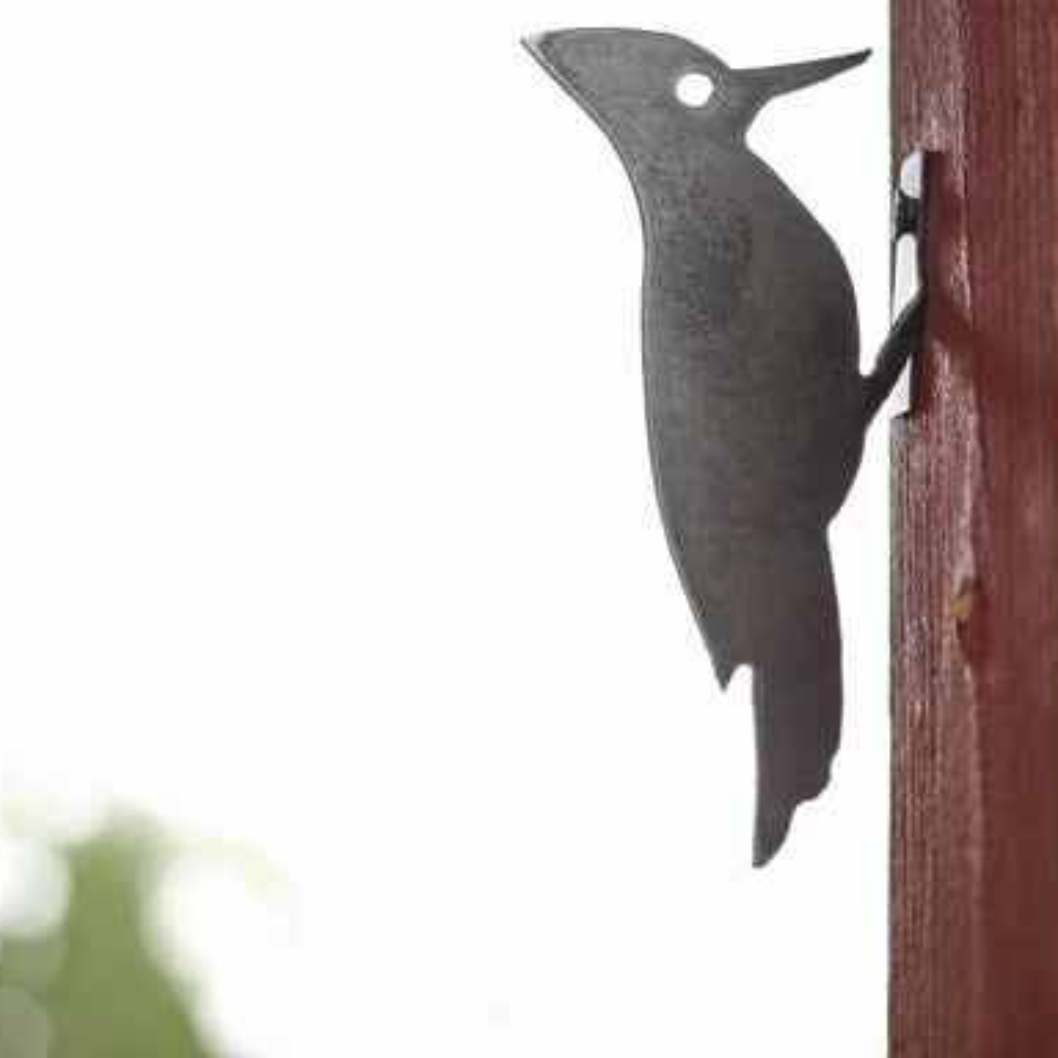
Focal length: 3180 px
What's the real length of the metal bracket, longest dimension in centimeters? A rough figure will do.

8 cm

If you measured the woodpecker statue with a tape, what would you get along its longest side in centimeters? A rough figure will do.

23 cm

